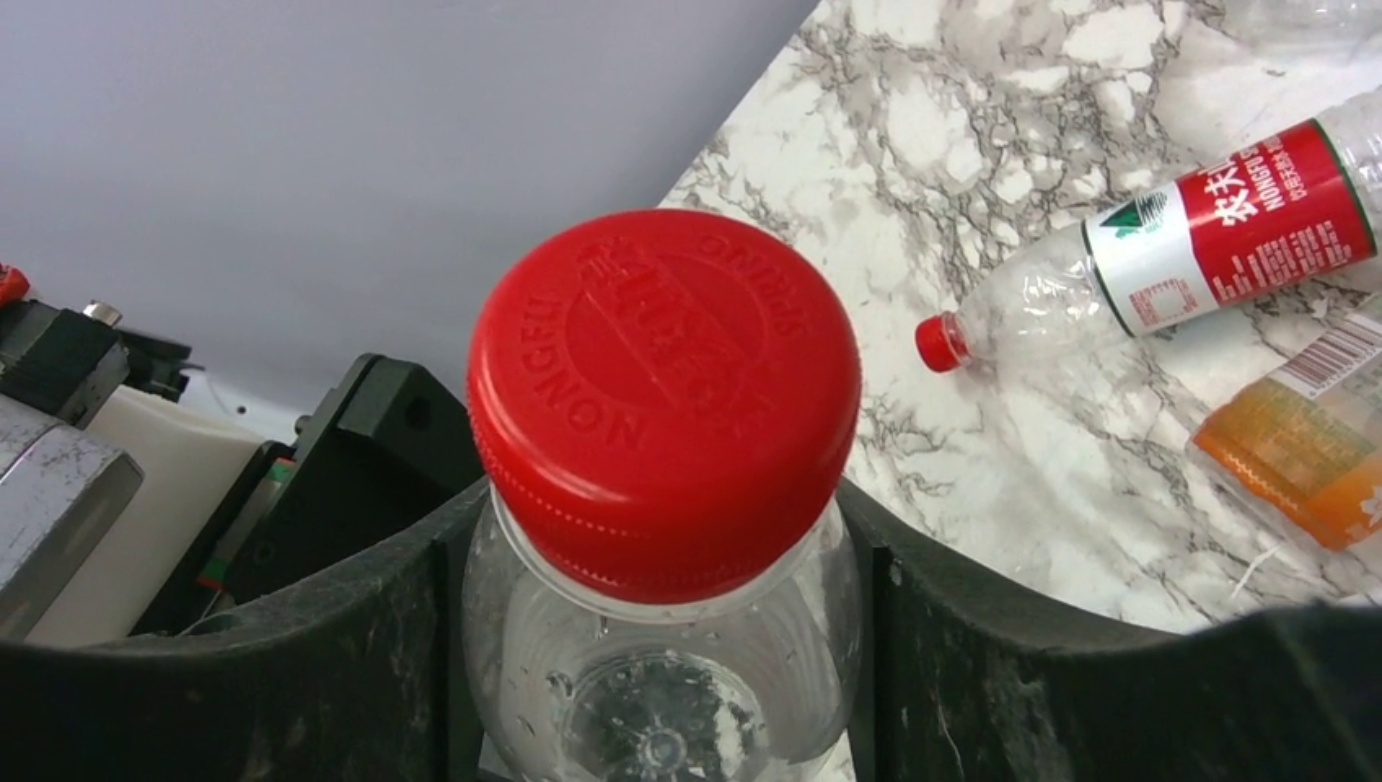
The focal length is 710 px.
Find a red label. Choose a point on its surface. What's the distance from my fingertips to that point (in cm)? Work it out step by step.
Where the fingertips would meet: pixel (663, 483), depth ≈ 14.9 cm
Red label: pixel (1278, 220), depth ≈ 28.0 cm
Ahead = object depth − fingertip depth = 28.0 − 14.9 = 13.1 cm
Right of the fingertips ≈ 24.1 cm
Down from the fingertips ≈ -8.9 cm
Distance = √(ahead² + right² + down²) = √(13.1² + 24.1² + (-8.9)²) = 28.8 cm
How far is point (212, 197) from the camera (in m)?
0.60
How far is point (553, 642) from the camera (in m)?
0.09
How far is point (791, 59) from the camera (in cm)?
62.0
